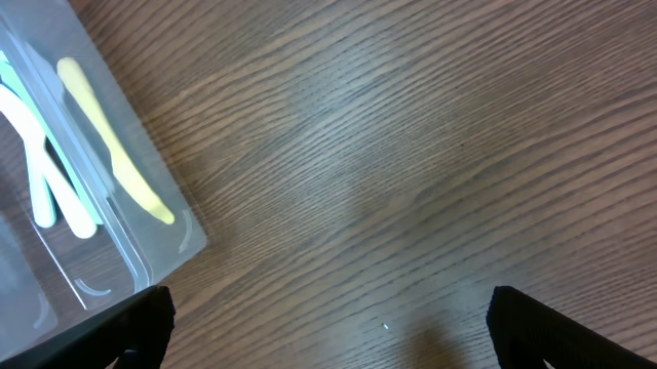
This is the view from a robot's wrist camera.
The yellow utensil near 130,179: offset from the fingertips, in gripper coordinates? left: 173 mm, down: 47 mm and forward: 194 mm
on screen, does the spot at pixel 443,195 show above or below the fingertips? above
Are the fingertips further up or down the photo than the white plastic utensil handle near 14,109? down
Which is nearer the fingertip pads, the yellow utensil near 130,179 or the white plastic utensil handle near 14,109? the yellow utensil
